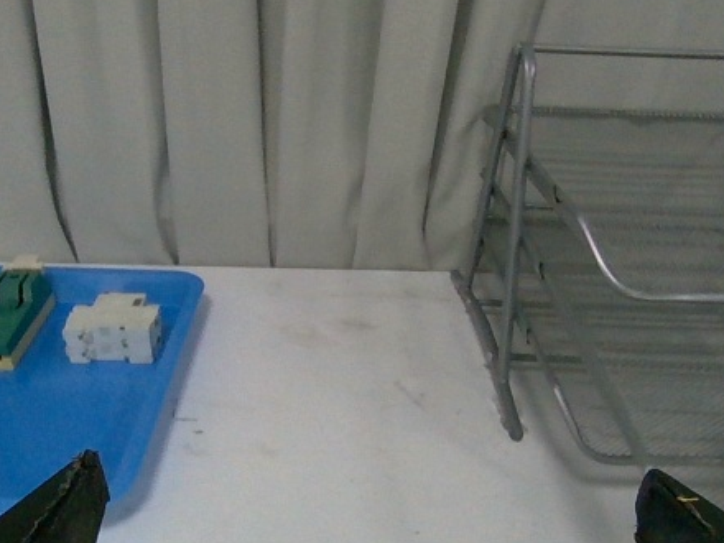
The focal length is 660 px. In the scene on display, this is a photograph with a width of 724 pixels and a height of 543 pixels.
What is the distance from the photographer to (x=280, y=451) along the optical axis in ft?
1.567

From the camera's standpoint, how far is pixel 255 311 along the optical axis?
65.9cm

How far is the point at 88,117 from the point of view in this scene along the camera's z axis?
2.094 feet

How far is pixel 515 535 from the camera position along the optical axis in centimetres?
42.4

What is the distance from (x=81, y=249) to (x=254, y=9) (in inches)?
12.78

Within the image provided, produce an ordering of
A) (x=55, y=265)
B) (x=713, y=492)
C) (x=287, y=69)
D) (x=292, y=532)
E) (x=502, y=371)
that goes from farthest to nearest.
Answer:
(x=55, y=265)
(x=287, y=69)
(x=502, y=371)
(x=713, y=492)
(x=292, y=532)

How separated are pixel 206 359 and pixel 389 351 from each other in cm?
16.8

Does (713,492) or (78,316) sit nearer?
(713,492)

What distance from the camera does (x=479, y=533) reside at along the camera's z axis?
42.3cm

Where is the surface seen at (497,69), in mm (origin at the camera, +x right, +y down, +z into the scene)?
(126, -188, 647)

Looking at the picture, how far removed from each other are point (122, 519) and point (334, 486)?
0.476 ft

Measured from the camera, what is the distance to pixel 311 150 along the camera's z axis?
2.202 ft

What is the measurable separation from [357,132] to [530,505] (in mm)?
391

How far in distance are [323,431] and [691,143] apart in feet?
1.554

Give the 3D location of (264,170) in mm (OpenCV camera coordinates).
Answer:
(-102, -104, 684)

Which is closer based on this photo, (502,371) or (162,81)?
(502,371)

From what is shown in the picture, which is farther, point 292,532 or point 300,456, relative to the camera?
point 300,456

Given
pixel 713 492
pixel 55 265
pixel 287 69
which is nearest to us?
pixel 713 492

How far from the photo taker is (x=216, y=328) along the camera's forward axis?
0.625 metres

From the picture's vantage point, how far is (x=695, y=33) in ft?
2.126

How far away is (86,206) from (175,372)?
247 millimetres

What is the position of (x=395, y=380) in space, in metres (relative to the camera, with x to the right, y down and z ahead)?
(0.028, 0.095, 0.568)

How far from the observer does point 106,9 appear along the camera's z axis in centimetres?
58.9
